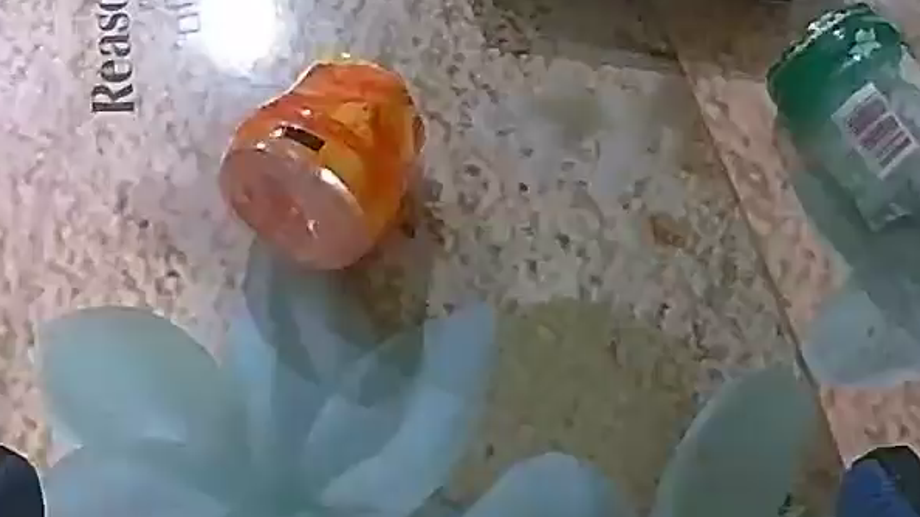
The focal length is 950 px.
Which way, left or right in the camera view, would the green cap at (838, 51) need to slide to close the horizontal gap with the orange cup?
Left.

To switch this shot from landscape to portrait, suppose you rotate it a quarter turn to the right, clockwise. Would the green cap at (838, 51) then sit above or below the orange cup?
Below.

